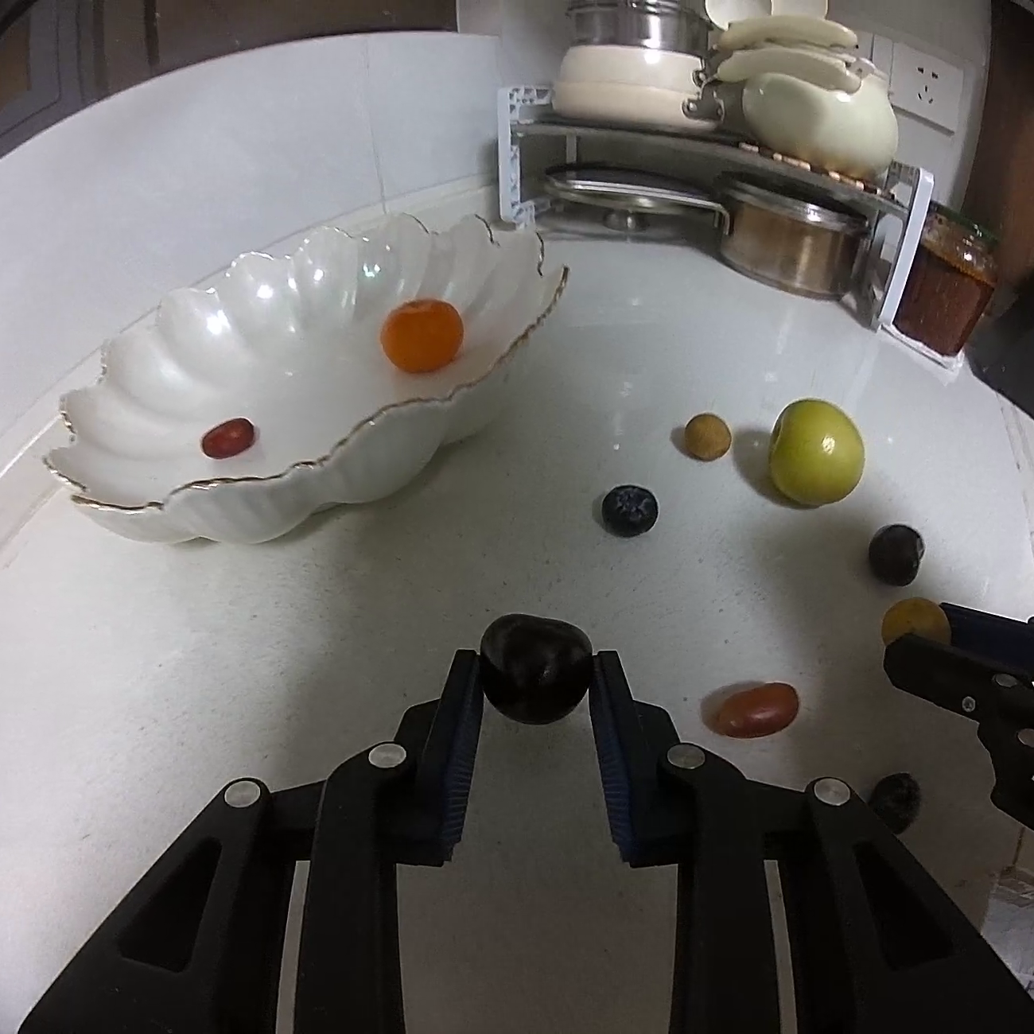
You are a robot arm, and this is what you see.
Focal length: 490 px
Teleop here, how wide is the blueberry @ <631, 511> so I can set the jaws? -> 2.3 cm
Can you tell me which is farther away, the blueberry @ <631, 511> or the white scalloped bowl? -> the white scalloped bowl
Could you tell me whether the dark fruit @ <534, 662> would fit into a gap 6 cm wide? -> yes
